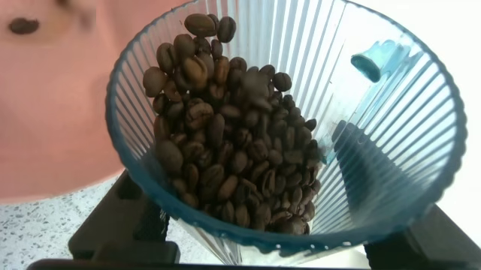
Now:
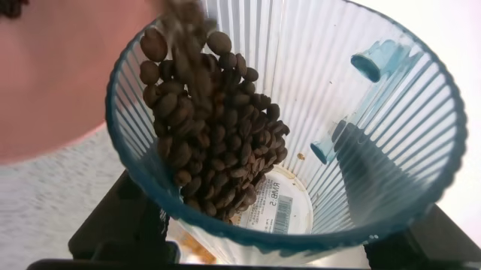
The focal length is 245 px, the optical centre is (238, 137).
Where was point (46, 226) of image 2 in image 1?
hidden
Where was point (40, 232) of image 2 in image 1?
hidden
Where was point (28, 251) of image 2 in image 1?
hidden
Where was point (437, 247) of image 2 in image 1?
on the gripper
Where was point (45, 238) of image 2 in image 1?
hidden
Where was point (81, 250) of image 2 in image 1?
on the gripper
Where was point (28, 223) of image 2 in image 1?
hidden
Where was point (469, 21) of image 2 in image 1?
out of view
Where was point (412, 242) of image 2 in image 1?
on the gripper
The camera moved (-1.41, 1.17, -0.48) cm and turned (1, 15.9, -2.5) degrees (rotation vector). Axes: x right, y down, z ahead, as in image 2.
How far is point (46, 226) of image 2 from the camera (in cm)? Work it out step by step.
In image 1: hidden, so can't triangulate
Estimated depth ≈ 22.9 cm
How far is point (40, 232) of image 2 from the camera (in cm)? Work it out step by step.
In image 1: hidden, so can't triangulate
Estimated depth ≈ 22.5 cm
